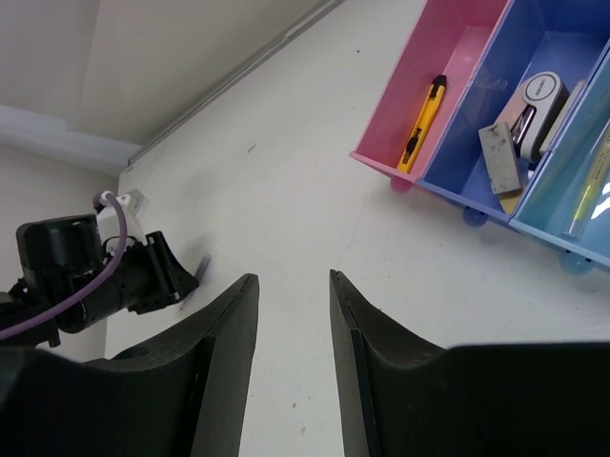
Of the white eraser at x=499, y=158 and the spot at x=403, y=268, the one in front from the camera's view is the white eraser at x=499, y=158.
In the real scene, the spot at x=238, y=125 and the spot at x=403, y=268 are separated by 0.369 metres, point to point.
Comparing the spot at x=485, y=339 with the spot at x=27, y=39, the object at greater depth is the spot at x=27, y=39.
